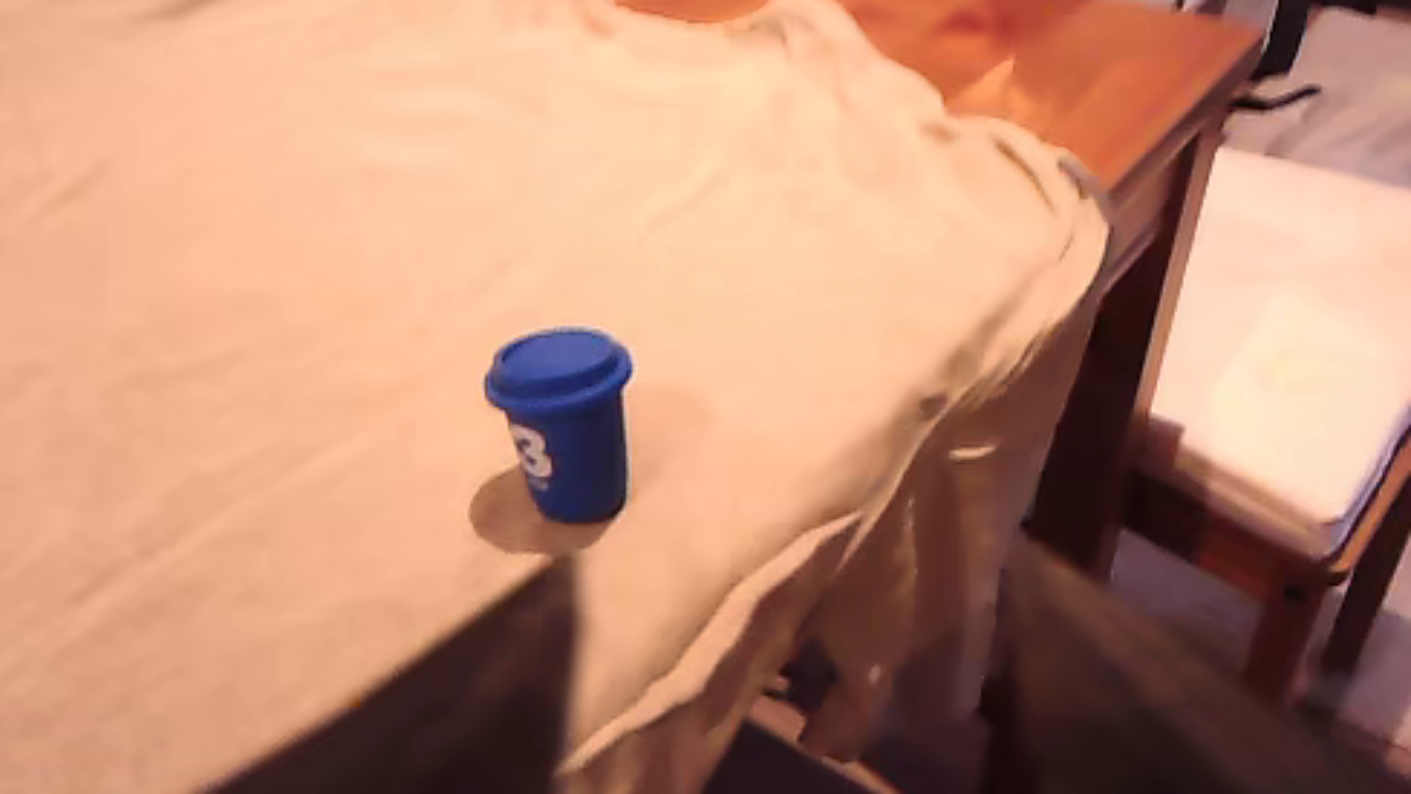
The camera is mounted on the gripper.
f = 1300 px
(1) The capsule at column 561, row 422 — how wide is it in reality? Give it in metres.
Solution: 0.028 metres wide.
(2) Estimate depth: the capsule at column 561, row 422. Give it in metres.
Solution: Depth: 0.307 metres.
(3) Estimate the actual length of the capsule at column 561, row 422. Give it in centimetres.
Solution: around 4.8 centimetres
